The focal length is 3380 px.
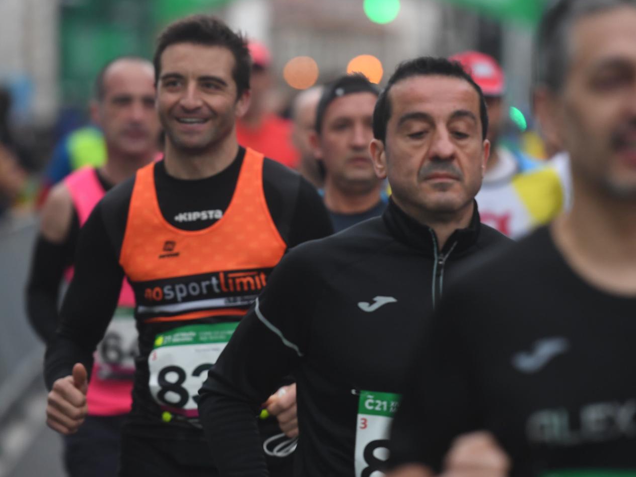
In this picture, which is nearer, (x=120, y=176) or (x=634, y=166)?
(x=634, y=166)

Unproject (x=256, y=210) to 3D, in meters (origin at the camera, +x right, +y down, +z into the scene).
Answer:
(-0.18, -0.08, 9.84)

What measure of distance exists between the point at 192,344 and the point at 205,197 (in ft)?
1.48

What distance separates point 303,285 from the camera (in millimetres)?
8095

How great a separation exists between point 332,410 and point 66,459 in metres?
4.31

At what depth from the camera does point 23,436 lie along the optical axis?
23905mm

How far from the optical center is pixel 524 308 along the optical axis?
17.7ft

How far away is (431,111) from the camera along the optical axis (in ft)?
27.3

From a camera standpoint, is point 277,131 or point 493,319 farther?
point 277,131

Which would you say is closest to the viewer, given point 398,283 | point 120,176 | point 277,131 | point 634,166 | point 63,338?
point 634,166

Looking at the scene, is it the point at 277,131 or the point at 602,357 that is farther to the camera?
the point at 277,131

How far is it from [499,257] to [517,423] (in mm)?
332

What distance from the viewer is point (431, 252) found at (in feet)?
26.7

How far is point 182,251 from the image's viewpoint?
9820 millimetres

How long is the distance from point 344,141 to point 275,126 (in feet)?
21.1

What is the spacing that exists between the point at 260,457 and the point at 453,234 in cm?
71

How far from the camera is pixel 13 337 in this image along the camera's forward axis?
25.4m

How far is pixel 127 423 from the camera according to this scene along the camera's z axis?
33.4 ft

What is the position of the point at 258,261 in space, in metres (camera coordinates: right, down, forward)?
(-0.17, 0.07, 9.75)

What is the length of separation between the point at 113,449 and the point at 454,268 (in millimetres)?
4201

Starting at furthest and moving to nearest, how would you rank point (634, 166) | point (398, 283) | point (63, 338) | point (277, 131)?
point (277, 131), point (63, 338), point (398, 283), point (634, 166)

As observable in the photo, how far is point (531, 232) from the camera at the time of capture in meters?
5.73

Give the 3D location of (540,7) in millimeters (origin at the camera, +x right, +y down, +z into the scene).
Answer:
(3859, -4008, 58531)
